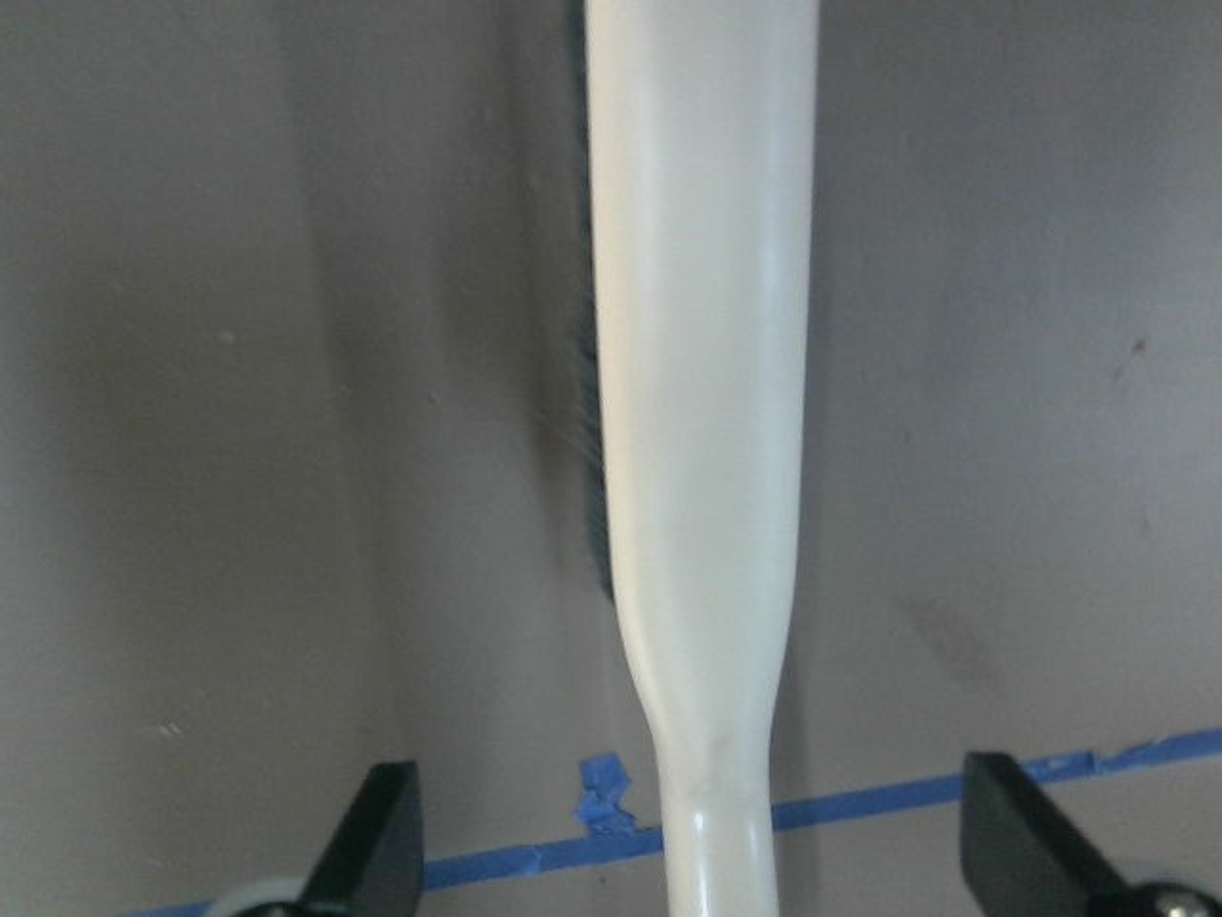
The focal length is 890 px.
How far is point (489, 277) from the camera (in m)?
0.200
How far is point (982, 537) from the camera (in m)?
0.244
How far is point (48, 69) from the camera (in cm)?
17.3
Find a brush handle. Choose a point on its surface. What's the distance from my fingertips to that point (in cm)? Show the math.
Where the fingertips would meet: pixel (684, 779), depth ≈ 16.0 cm
Brush handle: pixel (697, 383), depth ≈ 15.9 cm
Ahead = object depth - fingertip depth = 15.9 - 16.0 = -0.1 cm
Right of the fingertips ≈ 0.2 cm
Down from the fingertips ≈ -7.2 cm
Total distance = sqrt(ahead^2 + right^2 + down^2) = sqrt((-0.1)^2 + 0.2^2 + (-7.2)^2) = 7.2 cm
